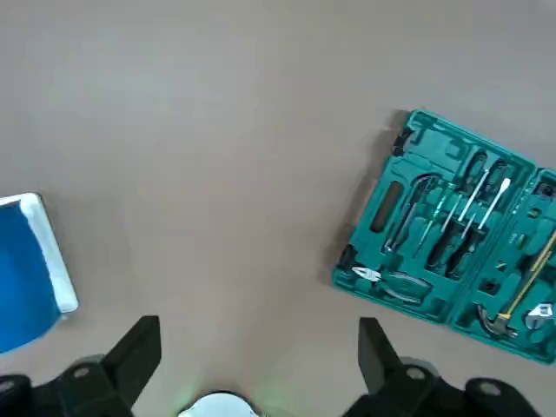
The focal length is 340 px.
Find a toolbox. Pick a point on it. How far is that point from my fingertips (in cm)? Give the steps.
Where the fingertips would meet: at (261, 322), depth ≈ 15.6 cm
Toolbox: at (450, 247), depth ≈ 63.5 cm
Forward = object depth - fingertip depth = 63.5 - 15.6 = 47.9 cm
Right of the fingertips ≈ 33.2 cm
Down from the fingertips ≈ 1.3 cm
Total distance = √(forward² + right² + down²) = √(47.9² + 33.2² + 1.3²) = 58.3 cm
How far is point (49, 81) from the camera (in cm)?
56.9
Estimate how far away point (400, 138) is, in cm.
59.0
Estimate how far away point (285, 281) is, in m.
0.674
